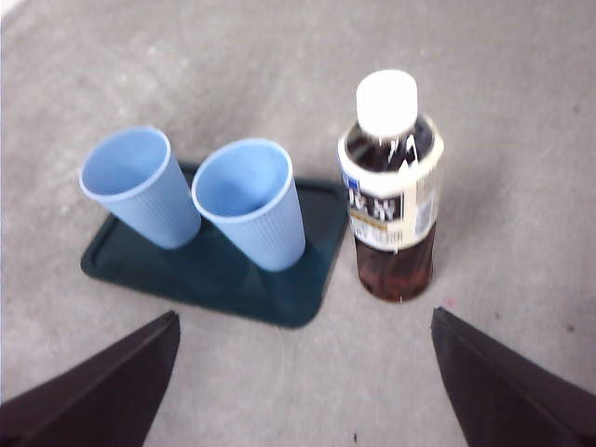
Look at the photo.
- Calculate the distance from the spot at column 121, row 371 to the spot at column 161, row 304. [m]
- Estimated: 0.339 m.
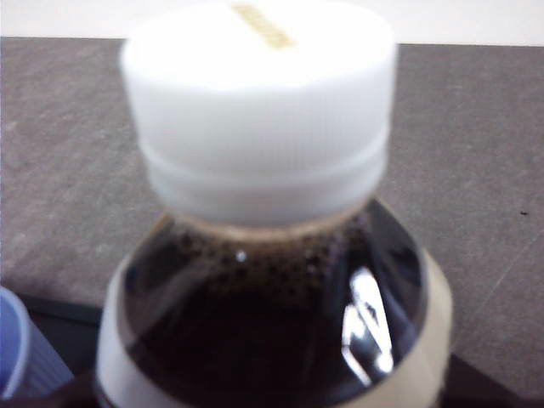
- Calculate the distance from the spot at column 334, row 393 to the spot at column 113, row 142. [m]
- Estimated: 0.370 m.
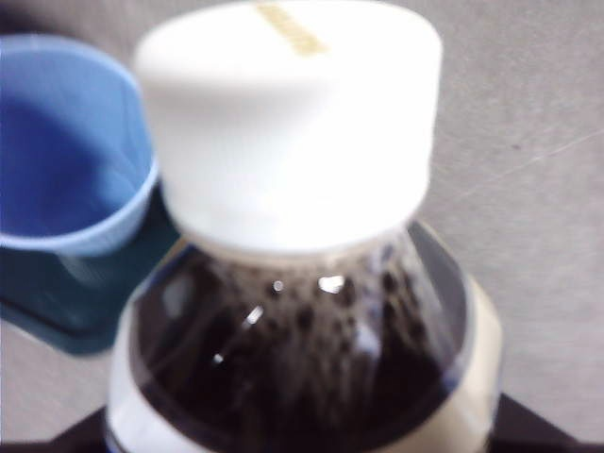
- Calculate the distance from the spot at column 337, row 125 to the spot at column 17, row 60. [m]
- Estimated: 0.187 m.
